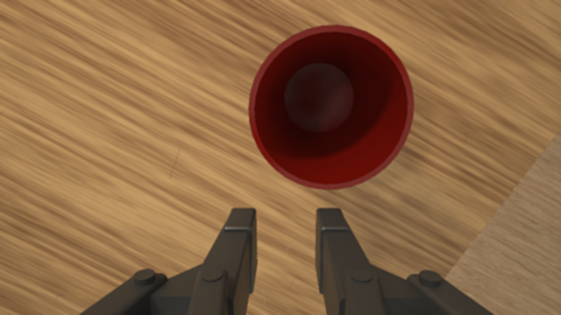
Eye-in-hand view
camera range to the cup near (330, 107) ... 254mm
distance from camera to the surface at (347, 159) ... 201mm
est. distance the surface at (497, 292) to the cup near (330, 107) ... 1305mm
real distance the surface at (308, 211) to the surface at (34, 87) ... 232mm
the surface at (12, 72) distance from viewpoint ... 262mm
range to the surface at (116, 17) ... 249mm
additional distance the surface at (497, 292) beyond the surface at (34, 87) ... 948mm
